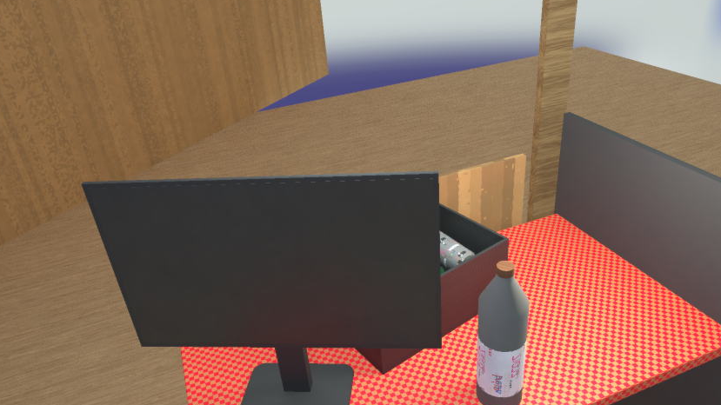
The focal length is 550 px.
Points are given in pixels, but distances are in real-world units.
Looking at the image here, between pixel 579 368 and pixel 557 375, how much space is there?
0.05m

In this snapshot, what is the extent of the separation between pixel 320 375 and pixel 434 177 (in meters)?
0.55

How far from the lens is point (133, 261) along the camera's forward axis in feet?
3.23

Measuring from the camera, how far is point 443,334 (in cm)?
123.5

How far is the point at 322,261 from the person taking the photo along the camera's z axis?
0.94 metres

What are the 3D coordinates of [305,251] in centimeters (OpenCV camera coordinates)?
(-9.3, 8.3, 93.7)

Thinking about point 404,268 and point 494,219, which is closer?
point 404,268

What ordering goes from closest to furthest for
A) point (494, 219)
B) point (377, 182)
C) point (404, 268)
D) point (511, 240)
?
1. point (377, 182)
2. point (404, 268)
3. point (511, 240)
4. point (494, 219)

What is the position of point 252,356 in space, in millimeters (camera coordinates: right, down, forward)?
(-241, 345, 1237)

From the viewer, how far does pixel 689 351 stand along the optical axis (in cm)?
114.0

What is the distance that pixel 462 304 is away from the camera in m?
1.24

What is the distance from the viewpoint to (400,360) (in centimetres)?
117.4

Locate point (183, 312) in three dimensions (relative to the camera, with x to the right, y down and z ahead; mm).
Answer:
(-331, 206, 1034)

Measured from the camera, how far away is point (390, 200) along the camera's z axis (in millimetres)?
871

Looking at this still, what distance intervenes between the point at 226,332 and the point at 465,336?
0.53 m

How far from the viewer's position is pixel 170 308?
1032 mm

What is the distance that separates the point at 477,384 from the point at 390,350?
18.8cm

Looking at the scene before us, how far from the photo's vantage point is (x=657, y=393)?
143.5 centimetres

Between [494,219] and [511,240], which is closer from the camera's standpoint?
[511,240]

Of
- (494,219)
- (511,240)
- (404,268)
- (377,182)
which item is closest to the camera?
(377,182)

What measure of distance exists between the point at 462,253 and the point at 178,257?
0.66 m

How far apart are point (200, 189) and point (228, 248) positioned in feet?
0.39
